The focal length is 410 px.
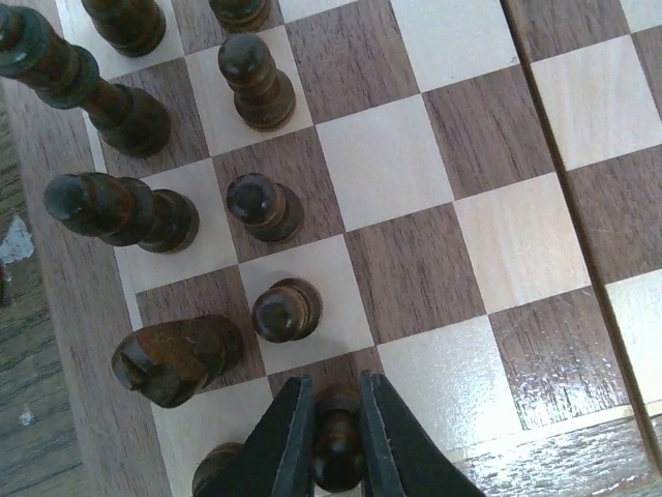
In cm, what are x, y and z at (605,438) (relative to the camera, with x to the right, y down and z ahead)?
(6.8, 4.7, 10.1)

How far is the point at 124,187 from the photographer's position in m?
0.08

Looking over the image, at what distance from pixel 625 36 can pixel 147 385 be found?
0.14 m

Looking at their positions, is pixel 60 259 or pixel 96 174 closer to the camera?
pixel 96 174

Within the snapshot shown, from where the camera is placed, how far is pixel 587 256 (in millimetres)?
104

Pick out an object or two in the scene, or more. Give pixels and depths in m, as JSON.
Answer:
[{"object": "knight", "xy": [170, 357], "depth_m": 0.074}, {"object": "dark pawn", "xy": [338, 447], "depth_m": 0.083}]

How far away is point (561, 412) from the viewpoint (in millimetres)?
102

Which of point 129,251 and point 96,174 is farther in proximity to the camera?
point 129,251

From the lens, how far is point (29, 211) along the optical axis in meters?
0.11

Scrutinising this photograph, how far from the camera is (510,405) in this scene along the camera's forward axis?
4.04 inches

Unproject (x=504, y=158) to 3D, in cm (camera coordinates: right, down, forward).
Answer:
(4.5, -2.5, 10.7)

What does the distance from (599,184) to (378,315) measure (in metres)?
0.07

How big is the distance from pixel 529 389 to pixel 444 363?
0.02m

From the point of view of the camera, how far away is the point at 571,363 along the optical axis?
102mm

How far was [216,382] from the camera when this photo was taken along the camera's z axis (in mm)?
108

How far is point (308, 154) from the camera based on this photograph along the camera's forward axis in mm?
110

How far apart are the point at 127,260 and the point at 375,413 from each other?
80 millimetres
